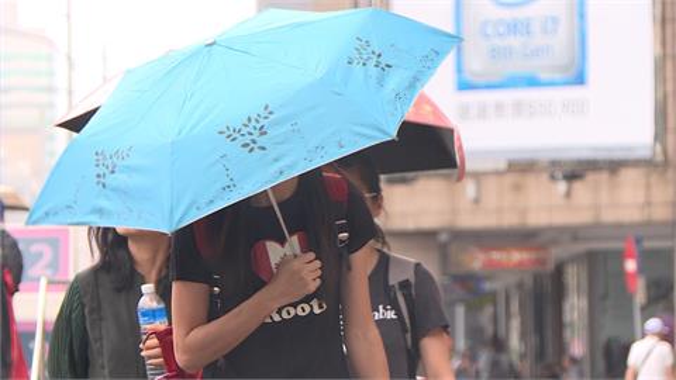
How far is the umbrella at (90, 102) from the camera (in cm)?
798.8
